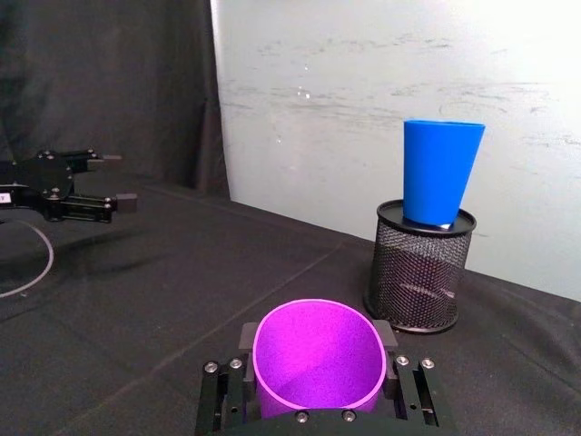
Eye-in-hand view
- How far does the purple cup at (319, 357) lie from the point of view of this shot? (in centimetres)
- 17 centimetres
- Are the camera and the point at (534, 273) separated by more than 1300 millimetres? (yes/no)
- no
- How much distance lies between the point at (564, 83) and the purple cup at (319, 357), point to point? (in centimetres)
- 60 centimetres
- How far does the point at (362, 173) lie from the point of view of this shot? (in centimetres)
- 79 centimetres
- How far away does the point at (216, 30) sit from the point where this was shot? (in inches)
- 37 inches
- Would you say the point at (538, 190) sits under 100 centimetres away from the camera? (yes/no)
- yes
